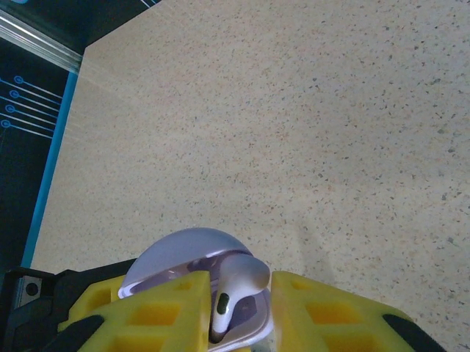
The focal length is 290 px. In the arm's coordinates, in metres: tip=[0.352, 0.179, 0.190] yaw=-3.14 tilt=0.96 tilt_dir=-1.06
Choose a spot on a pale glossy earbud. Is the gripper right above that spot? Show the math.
Pale glossy earbud: pixel (236, 279)
Where the gripper would land: (240, 285)
Error right in the picture ≈ 0.004 m
Error up in the picture ≈ 0.002 m
Picture right, in the arm's axes = (cos(yaw), sin(yaw)) = (cos(-3.14), sin(-3.14)) = (-1.000, -0.002)
Picture up, in the arm's axes = (-sin(yaw), cos(yaw)) = (0.002, -1.000)
Move = error right * picture right + error up * picture up = 0.004 * (-1.000, -0.002) + 0.002 * (0.002, -1.000) = (-0.004, -0.002) m
Target = tip + move = (0.352, 0.179) + (-0.004, -0.002) = (0.348, 0.177) m
Distance to move = sqrt((-0.004)^2 + (-0.002)^2) = 0.004 m
Lined up (within 0.02 m)? 0.004 < 0.02, so yes
